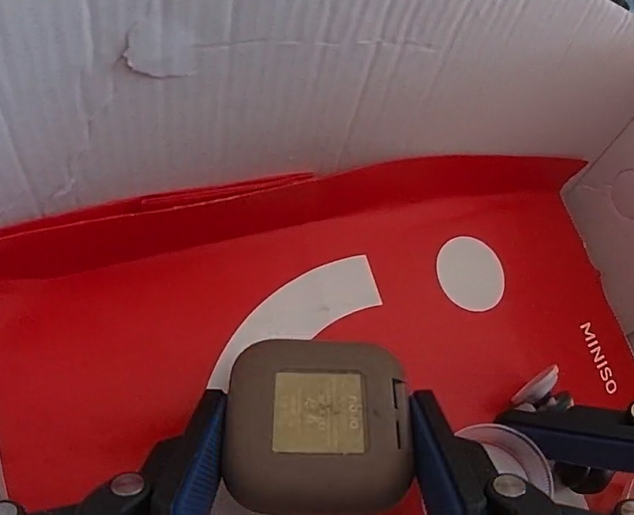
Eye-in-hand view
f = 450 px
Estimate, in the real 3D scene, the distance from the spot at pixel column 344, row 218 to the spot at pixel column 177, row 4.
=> 10 cm
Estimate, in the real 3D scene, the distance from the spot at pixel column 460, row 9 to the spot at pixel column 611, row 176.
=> 13 cm
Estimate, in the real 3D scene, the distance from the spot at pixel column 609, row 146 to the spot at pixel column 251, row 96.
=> 17 cm
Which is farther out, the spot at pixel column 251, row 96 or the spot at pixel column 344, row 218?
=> the spot at pixel column 344, row 218
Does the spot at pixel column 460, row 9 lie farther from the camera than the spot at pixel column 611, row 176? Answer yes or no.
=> no
